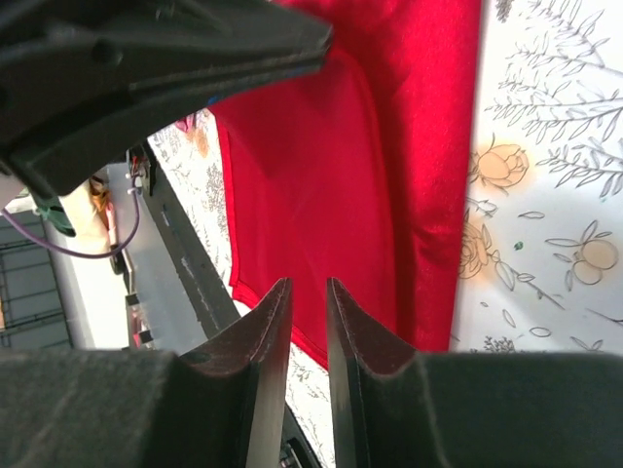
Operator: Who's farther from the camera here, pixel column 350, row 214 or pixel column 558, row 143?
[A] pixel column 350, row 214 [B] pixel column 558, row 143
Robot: [A] pixel column 350, row 214
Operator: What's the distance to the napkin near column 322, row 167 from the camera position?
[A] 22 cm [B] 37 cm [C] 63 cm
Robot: [A] 22 cm
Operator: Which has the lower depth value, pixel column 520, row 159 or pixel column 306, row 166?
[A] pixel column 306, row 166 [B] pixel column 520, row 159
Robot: [B] pixel column 520, row 159
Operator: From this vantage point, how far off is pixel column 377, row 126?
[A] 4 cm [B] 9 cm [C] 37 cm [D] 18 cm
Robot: [D] 18 cm
